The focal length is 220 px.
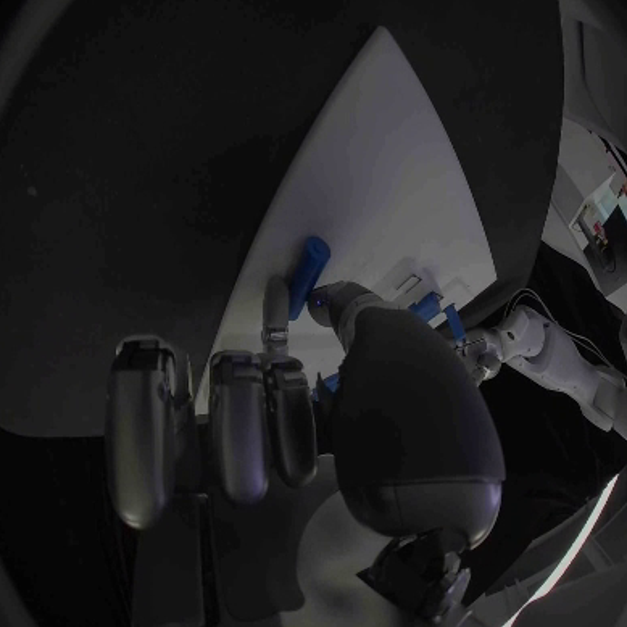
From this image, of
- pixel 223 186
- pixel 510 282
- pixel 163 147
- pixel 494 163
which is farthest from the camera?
pixel 510 282

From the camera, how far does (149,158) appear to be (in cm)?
5.9

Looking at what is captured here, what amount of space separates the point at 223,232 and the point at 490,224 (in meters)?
0.224

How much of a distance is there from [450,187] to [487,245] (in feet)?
0.430

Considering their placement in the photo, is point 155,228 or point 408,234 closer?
point 155,228

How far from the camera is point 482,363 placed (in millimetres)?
338

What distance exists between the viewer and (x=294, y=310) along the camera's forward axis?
13.9cm

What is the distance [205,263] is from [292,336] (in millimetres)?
101

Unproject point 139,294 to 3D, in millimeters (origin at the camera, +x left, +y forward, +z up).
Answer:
(100, 102, 10)

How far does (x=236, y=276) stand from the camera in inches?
4.76

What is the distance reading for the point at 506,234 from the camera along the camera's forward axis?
0.617ft

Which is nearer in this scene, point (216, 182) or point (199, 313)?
point (216, 182)

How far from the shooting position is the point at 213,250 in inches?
4.02

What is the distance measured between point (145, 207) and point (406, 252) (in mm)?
161

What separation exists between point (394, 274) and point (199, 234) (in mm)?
137

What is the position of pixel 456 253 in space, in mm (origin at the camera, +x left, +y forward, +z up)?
(-136, 179, 48)

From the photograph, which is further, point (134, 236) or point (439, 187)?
point (439, 187)

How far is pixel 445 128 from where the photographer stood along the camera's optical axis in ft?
0.267

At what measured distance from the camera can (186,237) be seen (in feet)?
0.298

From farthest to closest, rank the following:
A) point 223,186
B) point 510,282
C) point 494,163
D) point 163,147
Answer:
1. point 510,282
2. point 494,163
3. point 223,186
4. point 163,147

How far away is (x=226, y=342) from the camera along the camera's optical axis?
0.158 metres

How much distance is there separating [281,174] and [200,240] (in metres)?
0.046

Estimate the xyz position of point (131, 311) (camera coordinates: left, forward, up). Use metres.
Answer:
(0.114, 0.108, 0.003)
